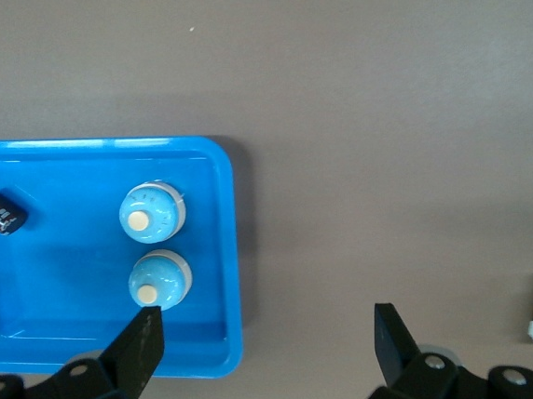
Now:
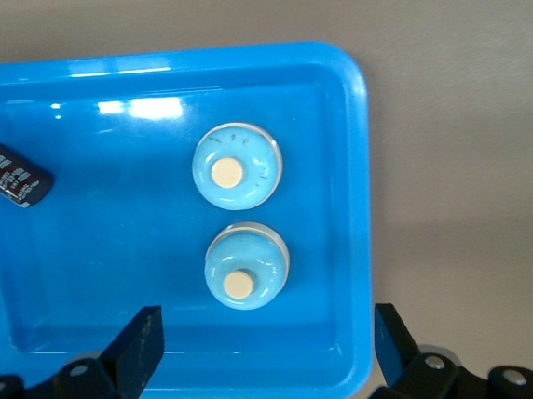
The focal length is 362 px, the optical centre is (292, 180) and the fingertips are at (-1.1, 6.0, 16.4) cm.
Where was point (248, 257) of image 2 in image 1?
[154, 275]
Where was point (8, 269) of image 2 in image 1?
out of view
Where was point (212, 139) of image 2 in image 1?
[131, 196]
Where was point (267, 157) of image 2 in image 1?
[169, 209]
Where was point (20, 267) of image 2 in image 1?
[3, 276]
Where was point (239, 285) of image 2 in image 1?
[148, 294]
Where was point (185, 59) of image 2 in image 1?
[112, 143]
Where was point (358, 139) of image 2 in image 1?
[226, 201]
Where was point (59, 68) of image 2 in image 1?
[28, 144]
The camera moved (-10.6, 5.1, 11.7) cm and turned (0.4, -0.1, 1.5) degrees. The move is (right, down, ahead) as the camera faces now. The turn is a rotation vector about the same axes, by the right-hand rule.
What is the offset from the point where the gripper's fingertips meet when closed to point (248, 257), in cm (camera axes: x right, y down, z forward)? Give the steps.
Same point in image 1: (154, 275)
Lens distortion: small
With the camera's turn undone = (154, 275) rotated by (-0.4, 0.1, -1.5) degrees = (157, 281)
Disparity in x = 157 − 248 = -91 px
Pixels from centre = 157 − 292 = -135 px
Depth = (focal length × move right − pixels from centre × move ahead) ÷ disparity = (362 × (-10.6) − (-135) × 11.7) ÷ (-91) = (-3837.2 − (-1579.5)) ÷ (-91) = -2257.7 ÷ (-91) = 24.8 cm
Right of the camera = (x − centre x) × depth ÷ focal length = (248 − 292) × 24.8 ÷ 362 = -3.0 cm
Down from the camera = (y − centre y) × depth ÷ focal length = (257 − 180) × 24.8 ÷ 362 = 5.3 cm
From the fingertips = (right, down, depth) − fingertips = (-3.0, 5.3, 24.8) − (-1.1, 6.0, 16.4) = (-1.9, -0.7, 8.4) cm
Between the fingers? no
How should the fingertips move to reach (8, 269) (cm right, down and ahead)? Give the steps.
Same point in image 1: out of view, so can't triangulate
Estimated depth ≈ 28.9 cm
Right of the camera ≈ -22.9 cm
Down from the camera ≈ 7.2 cm
From the fingertips = (right, down, depth) − fingertips = (-22.9, 7.2, 28.9) − (-1.1, 6.0, 16.4) = (-21.8, 1.2, 12.5) cm
Between the fingers? no
